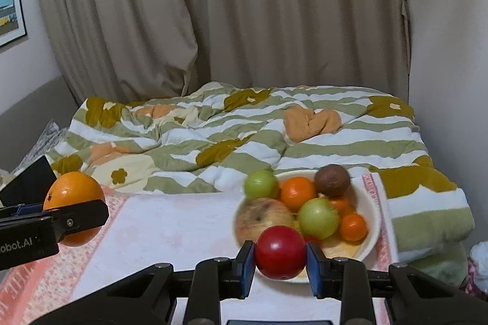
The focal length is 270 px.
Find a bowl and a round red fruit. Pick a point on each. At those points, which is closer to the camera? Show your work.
Bowl: at (370, 210), depth ≈ 35.7 cm
Round red fruit: at (279, 251), depth ≈ 12.9 cm
Comparison: 12.9 < 35.7
Answer: round red fruit
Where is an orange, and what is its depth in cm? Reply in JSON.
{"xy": [74, 193], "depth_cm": 15.1}
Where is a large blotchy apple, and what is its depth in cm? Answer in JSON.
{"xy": [259, 213], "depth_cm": 32.9}
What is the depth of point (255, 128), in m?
0.992
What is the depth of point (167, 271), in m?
0.091
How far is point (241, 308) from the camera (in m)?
0.297
